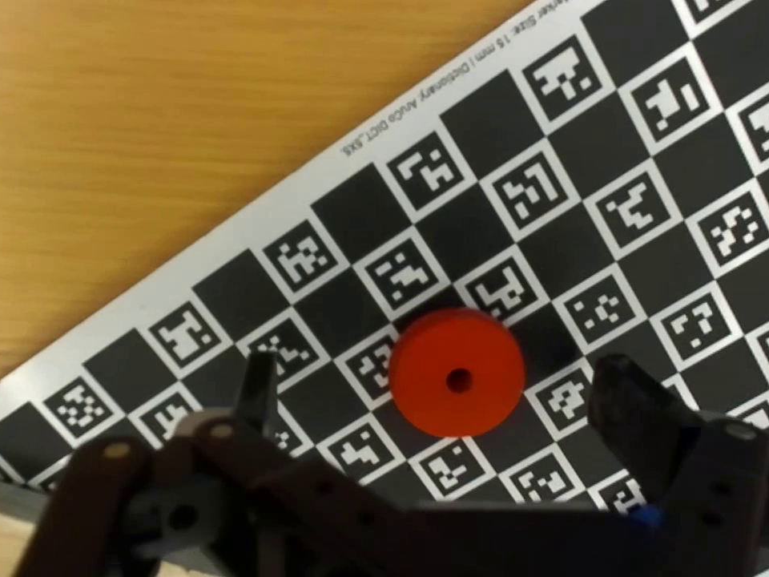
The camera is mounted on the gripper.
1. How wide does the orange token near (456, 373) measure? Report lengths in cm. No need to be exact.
4 centimetres
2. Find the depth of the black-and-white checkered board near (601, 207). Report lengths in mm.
156 millimetres
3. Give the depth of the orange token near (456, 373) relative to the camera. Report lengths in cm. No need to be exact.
16 centimetres
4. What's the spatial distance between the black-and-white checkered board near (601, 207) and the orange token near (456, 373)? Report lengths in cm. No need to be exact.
6 centimetres
